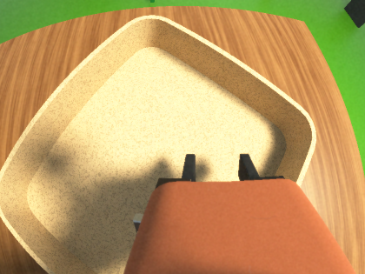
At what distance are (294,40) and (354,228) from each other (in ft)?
0.976

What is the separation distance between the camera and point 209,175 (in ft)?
0.563

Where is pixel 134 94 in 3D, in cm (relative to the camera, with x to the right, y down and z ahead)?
(-4.9, -4.2, 18.6)

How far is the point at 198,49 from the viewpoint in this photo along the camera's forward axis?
0.171m

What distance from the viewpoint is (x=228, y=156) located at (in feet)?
0.584

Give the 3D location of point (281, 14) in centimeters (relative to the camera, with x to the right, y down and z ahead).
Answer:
(91.1, -116.8, 139.4)

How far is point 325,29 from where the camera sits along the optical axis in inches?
57.18

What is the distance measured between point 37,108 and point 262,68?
10.69 inches

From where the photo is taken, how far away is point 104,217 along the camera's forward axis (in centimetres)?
15.3

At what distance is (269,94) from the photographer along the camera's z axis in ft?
0.525

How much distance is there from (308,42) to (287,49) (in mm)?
65

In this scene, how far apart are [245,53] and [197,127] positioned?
12.1 cm

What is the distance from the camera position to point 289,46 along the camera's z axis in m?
0.234

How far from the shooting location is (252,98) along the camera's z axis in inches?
7.11

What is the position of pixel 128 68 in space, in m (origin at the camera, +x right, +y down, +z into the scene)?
(-0.059, -0.073, 0.194)

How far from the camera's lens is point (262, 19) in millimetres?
244
